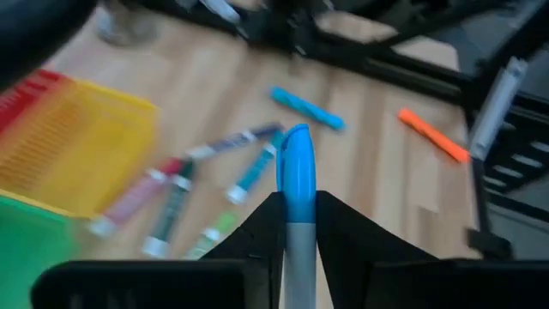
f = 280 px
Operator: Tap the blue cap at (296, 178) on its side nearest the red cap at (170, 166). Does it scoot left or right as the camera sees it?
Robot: right
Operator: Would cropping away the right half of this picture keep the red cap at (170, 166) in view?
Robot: yes
